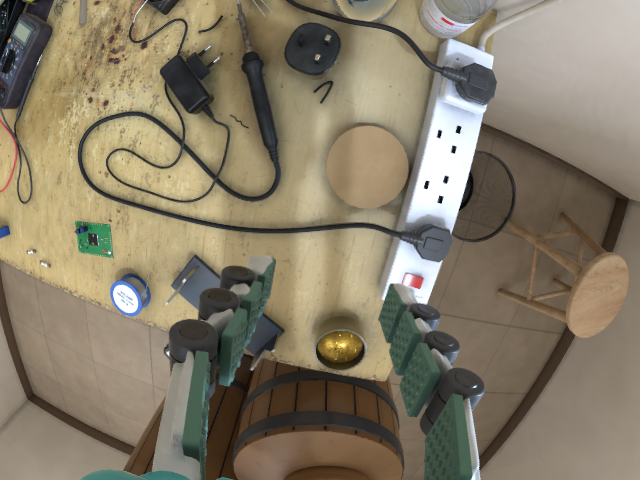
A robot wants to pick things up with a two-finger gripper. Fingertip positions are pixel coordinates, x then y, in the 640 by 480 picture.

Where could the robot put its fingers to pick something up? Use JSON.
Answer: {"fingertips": [[116, 271], [149, 313]]}

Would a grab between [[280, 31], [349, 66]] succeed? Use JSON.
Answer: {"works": true}

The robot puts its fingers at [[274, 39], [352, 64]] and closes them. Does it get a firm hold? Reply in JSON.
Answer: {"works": true}

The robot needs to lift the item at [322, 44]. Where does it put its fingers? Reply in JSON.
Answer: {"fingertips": [[275, 57], [351, 46]]}

